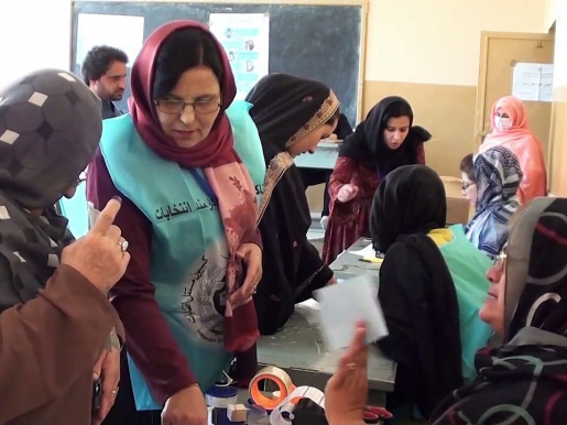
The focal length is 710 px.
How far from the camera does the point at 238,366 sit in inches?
63.9

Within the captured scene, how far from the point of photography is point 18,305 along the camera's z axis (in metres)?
0.90

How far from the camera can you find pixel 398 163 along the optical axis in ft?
13.3

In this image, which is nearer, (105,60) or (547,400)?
(547,400)

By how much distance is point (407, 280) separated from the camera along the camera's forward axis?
7.05 ft

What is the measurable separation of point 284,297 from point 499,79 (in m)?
3.62

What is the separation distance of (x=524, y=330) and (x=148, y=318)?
659 mm

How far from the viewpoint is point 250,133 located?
1778mm

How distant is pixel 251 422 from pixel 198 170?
529 mm

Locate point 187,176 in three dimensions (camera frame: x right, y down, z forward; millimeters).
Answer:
(-198, -74, 1472)

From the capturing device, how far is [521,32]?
539cm

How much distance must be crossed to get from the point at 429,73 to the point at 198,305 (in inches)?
185

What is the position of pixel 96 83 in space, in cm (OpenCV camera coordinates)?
(-98, -67, 369)

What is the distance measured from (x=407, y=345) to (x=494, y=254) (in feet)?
2.45

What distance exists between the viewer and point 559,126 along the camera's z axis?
13.2ft

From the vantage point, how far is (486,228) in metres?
2.98

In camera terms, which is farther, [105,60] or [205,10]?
[205,10]

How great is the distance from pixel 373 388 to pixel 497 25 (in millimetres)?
4588

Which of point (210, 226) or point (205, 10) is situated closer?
point (210, 226)

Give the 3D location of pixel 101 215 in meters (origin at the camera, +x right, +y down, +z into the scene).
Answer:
(-0.26, 0.00, 1.01)

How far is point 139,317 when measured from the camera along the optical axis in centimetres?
133

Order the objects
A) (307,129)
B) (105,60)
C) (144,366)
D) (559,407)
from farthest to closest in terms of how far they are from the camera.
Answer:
(105,60) → (307,129) → (144,366) → (559,407)

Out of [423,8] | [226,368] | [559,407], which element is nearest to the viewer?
[559,407]
